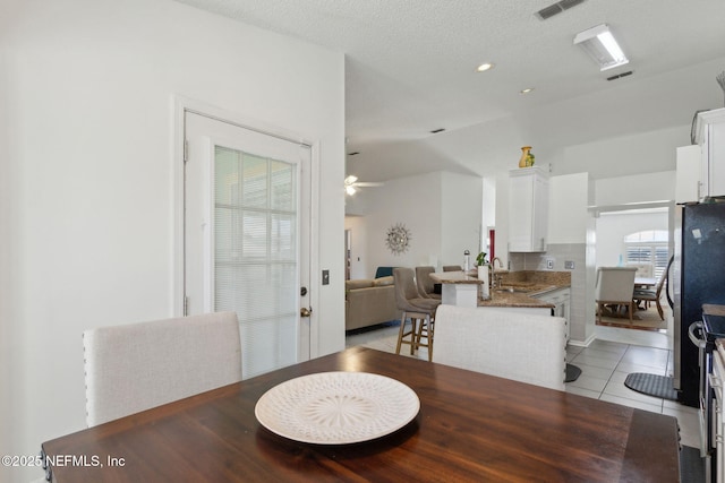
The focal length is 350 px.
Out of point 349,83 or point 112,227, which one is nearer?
point 112,227

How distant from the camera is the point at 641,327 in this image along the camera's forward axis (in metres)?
5.70

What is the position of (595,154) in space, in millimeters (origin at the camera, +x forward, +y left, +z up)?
(5301, -3481, 1304)

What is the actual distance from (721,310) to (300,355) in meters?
2.94

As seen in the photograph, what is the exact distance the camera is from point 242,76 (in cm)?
229

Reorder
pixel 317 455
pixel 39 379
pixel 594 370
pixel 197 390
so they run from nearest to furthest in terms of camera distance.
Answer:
pixel 317 455 → pixel 197 390 → pixel 39 379 → pixel 594 370

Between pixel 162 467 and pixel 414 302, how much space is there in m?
3.55

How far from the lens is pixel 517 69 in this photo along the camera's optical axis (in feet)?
11.0

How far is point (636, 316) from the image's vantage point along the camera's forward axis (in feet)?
22.0

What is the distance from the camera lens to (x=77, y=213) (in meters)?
1.68

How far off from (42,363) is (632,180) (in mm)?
6379

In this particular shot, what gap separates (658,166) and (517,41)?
3.46 meters

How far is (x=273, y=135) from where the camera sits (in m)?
2.41

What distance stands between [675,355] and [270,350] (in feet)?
10.9

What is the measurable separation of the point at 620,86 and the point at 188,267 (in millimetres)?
4782

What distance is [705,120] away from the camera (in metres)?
2.78

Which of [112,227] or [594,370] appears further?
[594,370]

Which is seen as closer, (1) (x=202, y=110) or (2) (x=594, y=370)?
(1) (x=202, y=110)

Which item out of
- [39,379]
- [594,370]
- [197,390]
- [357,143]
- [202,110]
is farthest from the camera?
[357,143]

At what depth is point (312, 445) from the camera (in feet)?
2.64

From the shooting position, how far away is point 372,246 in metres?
8.79

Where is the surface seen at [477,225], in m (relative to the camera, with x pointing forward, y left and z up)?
(8.34, -2.70, 0.37)

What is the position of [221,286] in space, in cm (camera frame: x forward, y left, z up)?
(212, 84, -27)
